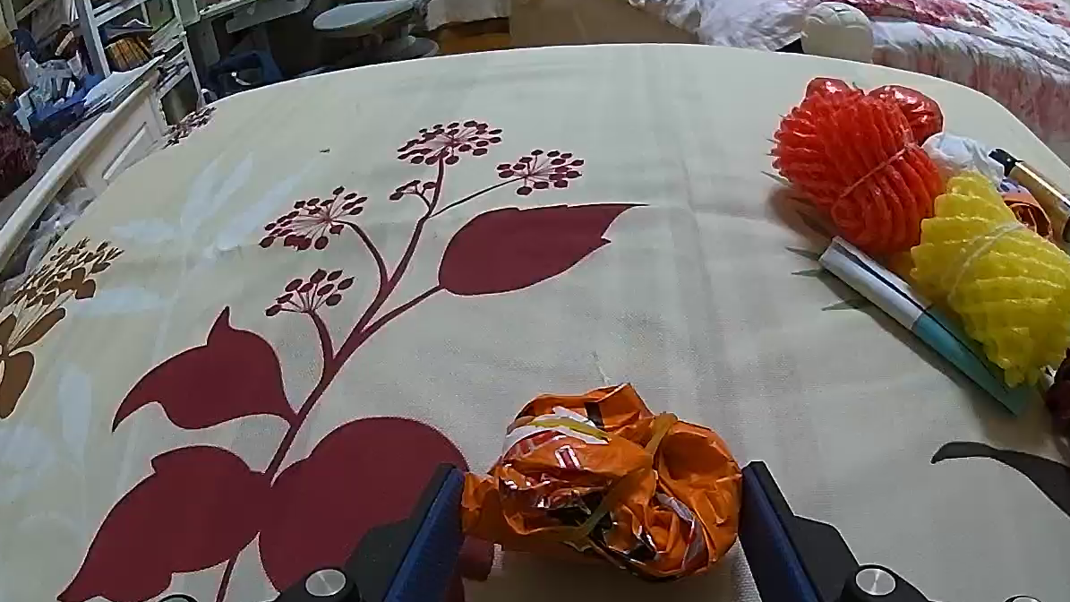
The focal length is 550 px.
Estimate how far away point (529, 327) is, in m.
0.178
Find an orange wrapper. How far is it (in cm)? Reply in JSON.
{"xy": [616, 485], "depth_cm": 9.9}
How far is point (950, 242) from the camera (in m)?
0.157
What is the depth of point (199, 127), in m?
0.346
